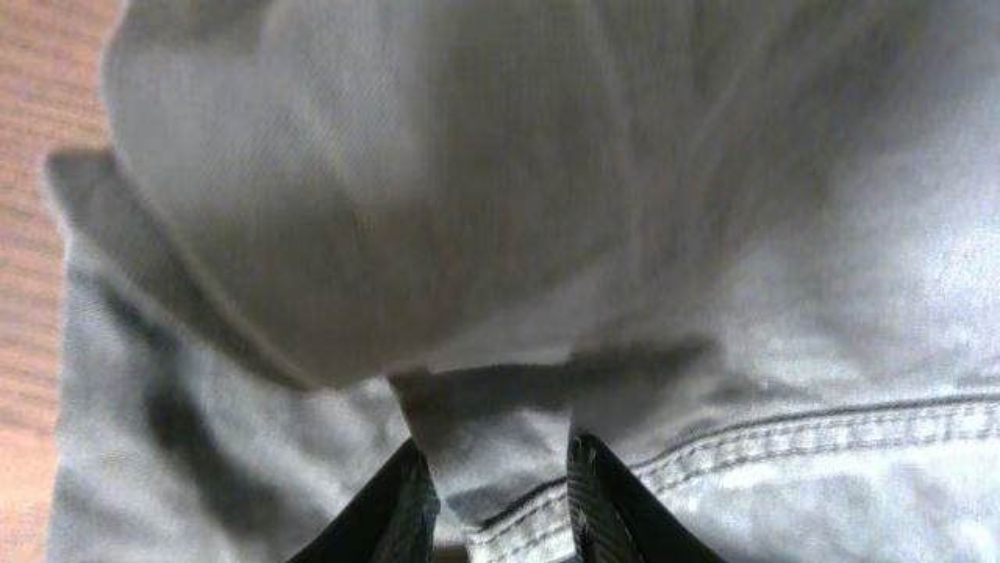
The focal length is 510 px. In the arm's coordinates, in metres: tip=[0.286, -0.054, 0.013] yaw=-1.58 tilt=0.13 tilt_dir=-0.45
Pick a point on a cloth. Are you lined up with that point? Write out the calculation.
Cloth: pixel (616, 216)
Spot straight below the gripper: (494, 400)
Offset right in the picture ≈ 0.025 m
Offset up in the picture ≈ 0.041 m
Picture right, in the arm's axes = (cos(yaw), sin(yaw)) = (cos(-1.58), sin(-1.58)) = (-0.009, -1.000)
Picture up, in the arm's axes = (-sin(yaw), cos(yaw)) = (1.000, -0.009)
Move = offset right × picture right + offset up × picture up = 0.025 × (-0.009, -1.000) + 0.041 × (1.000, -0.009) = (0.041, -0.025) m
Goal = tip + move = (0.286, -0.054) + (0.041, -0.025) = (0.327, -0.079) m
Length of the move = √(0.041² + (-0.025)²) = 0.048 m
Lined up (within 0.02 m)? 0.048 ≥ 0.02, so no
